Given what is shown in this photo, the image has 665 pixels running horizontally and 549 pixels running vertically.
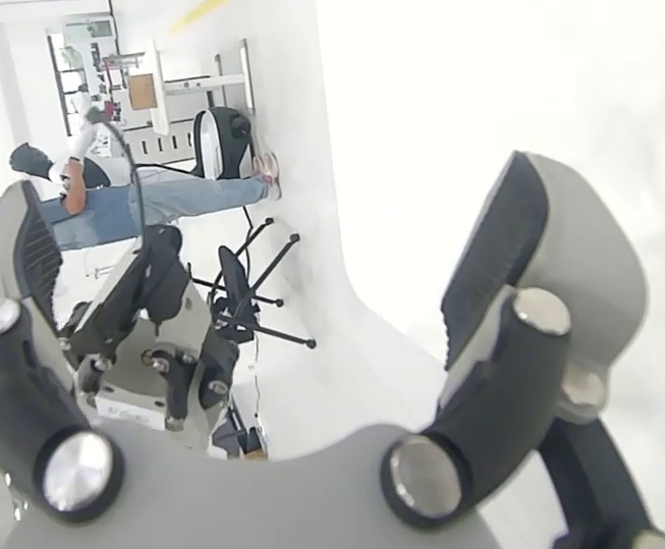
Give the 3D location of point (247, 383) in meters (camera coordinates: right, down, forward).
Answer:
(-0.846, 0.968, 4.665)

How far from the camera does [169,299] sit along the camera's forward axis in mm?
193

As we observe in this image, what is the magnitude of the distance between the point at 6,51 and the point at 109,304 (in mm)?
7319

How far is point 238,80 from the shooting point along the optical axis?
270.4 centimetres

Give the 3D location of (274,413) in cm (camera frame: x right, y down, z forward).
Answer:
(-52.6, 107.2, 415.8)

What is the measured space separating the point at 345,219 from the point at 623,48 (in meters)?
0.370

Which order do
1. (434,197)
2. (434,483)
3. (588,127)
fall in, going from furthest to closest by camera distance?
1. (434,197)
2. (588,127)
3. (434,483)

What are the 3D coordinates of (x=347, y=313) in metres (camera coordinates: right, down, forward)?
(0.054, 0.156, 2.421)

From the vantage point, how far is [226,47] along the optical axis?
9.591 feet

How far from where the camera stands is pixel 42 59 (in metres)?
5.359

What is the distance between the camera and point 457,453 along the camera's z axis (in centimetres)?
7.1

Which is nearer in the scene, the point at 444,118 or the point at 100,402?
the point at 100,402

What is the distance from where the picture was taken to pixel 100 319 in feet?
0.650

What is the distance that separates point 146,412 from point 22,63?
7242mm

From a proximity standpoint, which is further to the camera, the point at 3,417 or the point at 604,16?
the point at 604,16

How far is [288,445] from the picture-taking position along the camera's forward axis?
13.169 ft

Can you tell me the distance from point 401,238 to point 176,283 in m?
0.325

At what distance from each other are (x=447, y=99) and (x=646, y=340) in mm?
196

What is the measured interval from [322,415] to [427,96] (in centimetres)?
293.1

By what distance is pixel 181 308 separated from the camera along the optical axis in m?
0.202

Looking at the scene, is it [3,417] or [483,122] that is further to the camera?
[483,122]

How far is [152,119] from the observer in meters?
3.037

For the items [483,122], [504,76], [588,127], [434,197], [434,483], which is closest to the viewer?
[434,483]
